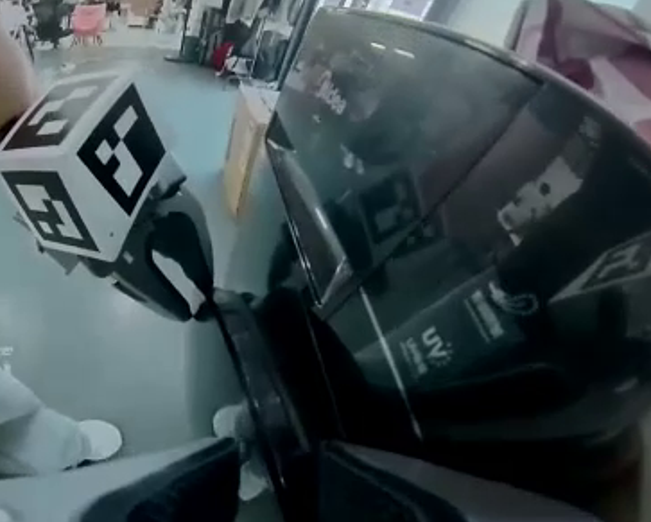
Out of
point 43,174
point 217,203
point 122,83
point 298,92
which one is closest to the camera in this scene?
point 43,174

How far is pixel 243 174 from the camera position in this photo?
105.6 cm

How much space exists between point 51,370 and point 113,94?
2.834 ft

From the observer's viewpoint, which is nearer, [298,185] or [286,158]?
[298,185]

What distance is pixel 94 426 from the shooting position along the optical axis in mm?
459

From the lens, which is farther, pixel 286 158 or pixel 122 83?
pixel 286 158

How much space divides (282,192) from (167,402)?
28.43 inches

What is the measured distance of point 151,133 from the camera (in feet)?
0.460

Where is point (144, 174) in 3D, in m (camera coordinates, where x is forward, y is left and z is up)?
(0.142, 0.107, 0.057)

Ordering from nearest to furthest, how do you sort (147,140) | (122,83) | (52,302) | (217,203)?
(122,83) < (147,140) < (52,302) < (217,203)

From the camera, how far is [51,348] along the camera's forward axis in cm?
52.8

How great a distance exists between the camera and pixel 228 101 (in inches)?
88.16

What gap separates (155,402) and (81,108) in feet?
2.507

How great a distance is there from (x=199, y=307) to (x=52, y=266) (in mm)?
956

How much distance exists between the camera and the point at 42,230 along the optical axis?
0.371 feet

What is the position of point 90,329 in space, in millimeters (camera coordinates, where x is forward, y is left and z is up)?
(628, 722, -187)

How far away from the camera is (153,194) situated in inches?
6.57

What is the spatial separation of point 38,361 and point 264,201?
87.0 centimetres

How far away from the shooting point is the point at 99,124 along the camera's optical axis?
104 mm

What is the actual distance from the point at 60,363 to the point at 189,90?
100.14 inches

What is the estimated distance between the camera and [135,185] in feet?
0.447

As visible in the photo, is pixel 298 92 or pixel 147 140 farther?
pixel 298 92

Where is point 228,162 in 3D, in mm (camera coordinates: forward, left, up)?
(1281, 465, 504)
